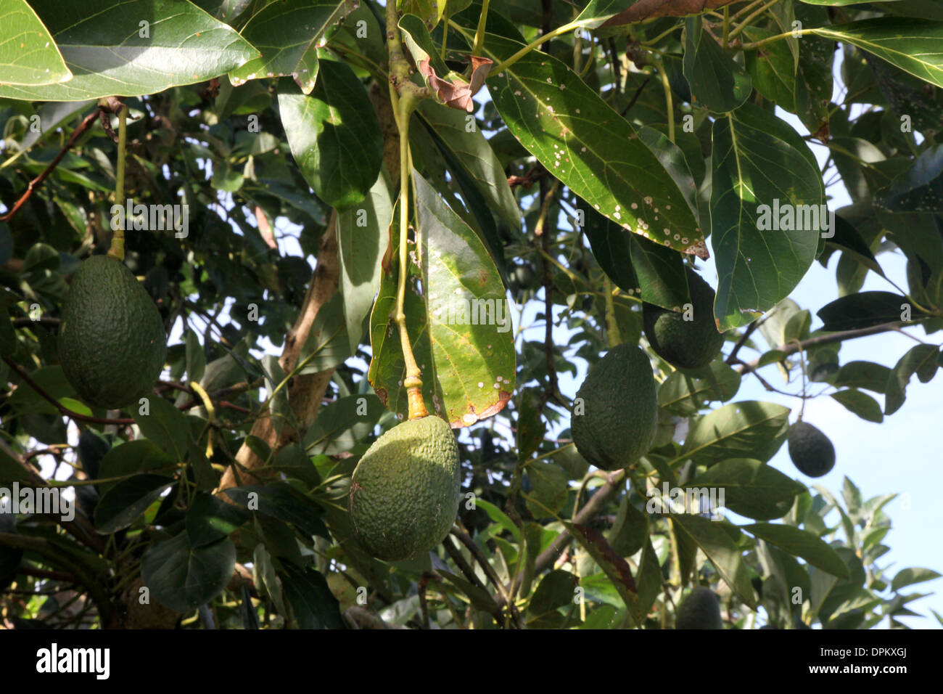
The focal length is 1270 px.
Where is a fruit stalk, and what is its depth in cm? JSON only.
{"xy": [401, 287], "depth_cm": 71.3}
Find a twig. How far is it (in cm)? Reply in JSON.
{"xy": [824, 340], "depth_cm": 141.5}
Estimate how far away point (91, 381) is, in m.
0.84
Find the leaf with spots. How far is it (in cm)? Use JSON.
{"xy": [446, 320], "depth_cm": 77.2}
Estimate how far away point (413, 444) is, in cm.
70.1
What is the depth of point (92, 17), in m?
0.68
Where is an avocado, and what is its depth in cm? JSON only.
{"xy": [109, 335], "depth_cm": 83.5}
